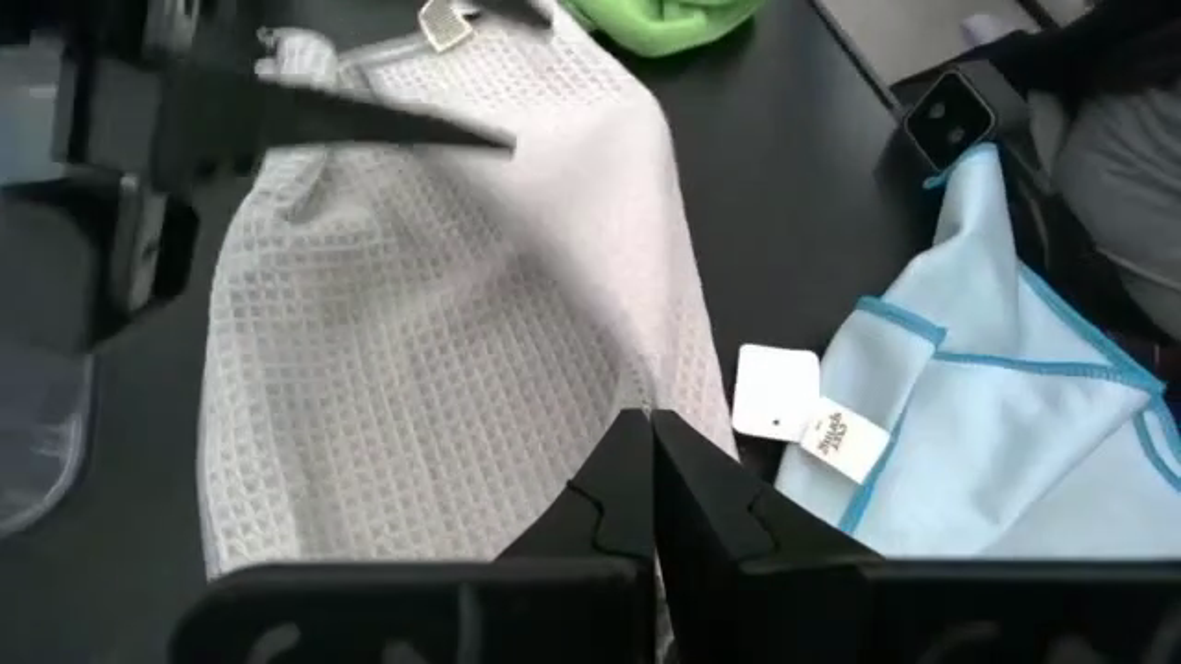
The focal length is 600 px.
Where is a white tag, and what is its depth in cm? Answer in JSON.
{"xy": [846, 441], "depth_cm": 24.6}
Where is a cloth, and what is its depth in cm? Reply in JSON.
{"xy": [1026, 469], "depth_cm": 24.3}
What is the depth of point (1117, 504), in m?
0.254
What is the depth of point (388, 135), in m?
0.149
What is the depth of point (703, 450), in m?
0.087
